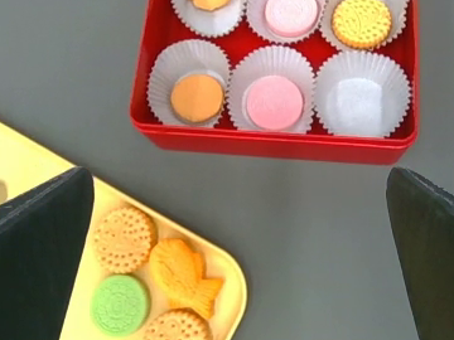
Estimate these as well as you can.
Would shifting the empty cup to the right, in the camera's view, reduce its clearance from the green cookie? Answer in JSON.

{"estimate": "no"}

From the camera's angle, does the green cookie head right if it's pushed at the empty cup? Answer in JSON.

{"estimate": "yes"}

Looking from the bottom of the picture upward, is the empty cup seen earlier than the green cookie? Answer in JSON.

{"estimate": "no"}

